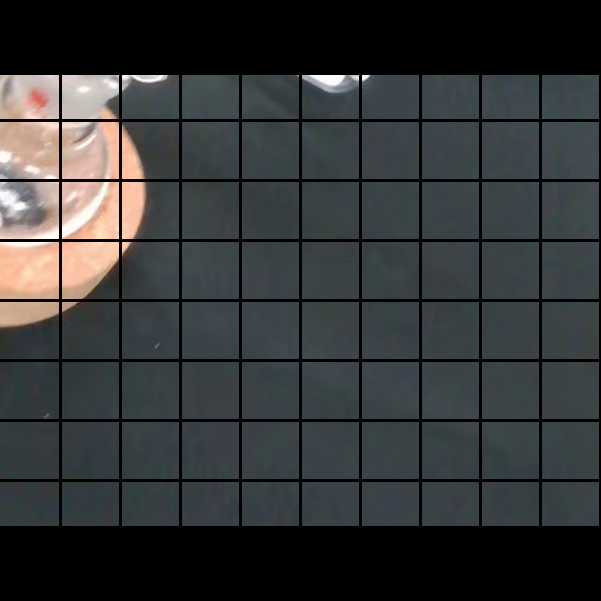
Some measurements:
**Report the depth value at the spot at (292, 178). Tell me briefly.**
35.1 cm, roughly.

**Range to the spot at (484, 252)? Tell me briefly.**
Approximately 39.6 cm.

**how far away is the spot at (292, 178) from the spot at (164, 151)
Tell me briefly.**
Close to 5.6 cm.

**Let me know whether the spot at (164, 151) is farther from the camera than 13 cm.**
Yes.

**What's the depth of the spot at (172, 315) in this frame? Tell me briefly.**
30.1 cm, roughly.

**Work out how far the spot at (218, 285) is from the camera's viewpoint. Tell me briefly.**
31.5 cm, roughly.

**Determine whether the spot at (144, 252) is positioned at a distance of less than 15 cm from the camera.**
No.

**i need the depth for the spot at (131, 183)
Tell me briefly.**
I'd estimate 27.5 cm.

